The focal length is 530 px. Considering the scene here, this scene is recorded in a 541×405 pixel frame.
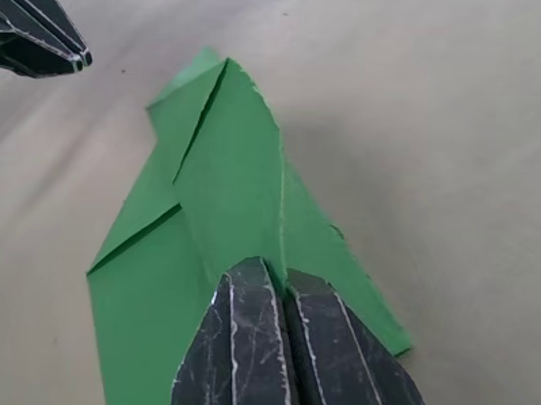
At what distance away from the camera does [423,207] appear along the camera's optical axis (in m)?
0.122

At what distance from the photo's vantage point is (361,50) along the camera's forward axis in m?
0.161

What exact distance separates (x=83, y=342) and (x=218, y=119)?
79 millimetres

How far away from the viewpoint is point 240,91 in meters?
0.143

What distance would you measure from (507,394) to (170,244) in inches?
3.70

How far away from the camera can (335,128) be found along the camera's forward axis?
5.87 inches

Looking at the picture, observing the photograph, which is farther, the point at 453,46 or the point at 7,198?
the point at 7,198

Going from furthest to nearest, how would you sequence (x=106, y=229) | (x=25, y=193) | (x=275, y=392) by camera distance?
(x=25, y=193) > (x=106, y=229) > (x=275, y=392)

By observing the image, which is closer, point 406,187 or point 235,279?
point 235,279

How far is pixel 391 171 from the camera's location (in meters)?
0.132

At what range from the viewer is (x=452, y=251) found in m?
0.113

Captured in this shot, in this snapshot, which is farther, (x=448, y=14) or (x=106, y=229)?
(x=106, y=229)

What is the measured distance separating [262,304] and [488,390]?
0.049 m

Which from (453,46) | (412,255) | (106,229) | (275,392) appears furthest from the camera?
(106,229)

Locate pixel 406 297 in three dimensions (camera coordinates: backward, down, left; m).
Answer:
(-0.112, 0.020, -0.028)

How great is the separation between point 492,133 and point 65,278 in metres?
0.139

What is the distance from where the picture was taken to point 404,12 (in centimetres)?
16.0

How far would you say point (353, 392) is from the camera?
0.063 metres

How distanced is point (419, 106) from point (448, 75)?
1.1 centimetres

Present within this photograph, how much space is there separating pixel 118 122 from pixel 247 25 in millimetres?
64

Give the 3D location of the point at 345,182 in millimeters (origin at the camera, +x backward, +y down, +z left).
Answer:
(-137, -5, -19)

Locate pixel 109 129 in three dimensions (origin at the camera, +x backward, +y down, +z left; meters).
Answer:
(-0.214, -0.030, 0.066)

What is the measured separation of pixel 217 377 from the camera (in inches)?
2.45
